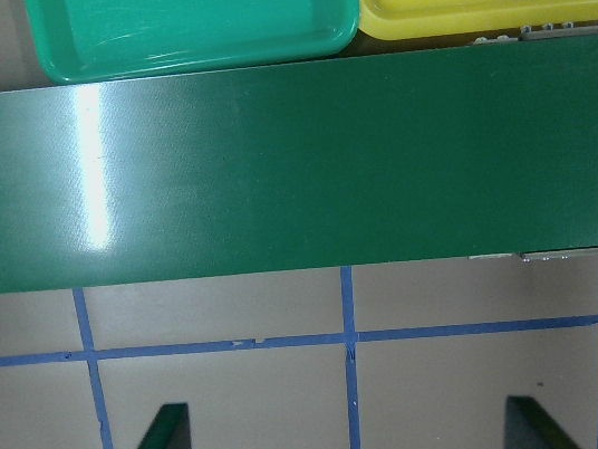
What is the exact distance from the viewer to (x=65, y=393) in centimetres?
50.6

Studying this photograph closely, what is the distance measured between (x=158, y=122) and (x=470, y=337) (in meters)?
0.33

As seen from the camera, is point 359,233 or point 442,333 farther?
point 442,333

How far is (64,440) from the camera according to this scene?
519 mm

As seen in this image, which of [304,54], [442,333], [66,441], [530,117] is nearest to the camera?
[530,117]

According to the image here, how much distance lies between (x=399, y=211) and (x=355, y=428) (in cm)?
24.3

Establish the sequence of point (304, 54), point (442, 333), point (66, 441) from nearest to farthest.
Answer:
point (304, 54), point (442, 333), point (66, 441)

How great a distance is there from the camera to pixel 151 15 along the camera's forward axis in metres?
0.41

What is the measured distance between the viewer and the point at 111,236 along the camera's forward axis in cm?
39.3

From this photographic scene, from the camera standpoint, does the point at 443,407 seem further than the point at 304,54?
Yes

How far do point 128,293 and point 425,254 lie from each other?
0.885 ft

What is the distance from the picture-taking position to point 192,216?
1.269 ft

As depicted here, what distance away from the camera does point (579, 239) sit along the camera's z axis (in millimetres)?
377

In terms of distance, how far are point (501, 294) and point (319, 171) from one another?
215mm

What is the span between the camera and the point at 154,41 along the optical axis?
1.377 feet

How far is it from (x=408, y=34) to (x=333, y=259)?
0.18 metres

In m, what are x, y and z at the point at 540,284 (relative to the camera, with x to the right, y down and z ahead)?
(0.216, 0.054, 0.462)

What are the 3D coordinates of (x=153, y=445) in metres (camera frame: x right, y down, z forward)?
(-0.034, 0.051, 0.121)

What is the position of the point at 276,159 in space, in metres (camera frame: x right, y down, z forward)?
(-0.017, -0.047, 0.375)

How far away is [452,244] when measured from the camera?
15.03 inches

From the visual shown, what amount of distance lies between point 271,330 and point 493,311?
0.20m

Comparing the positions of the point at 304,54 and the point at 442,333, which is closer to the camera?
the point at 304,54

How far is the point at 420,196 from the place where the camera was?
37.6 cm
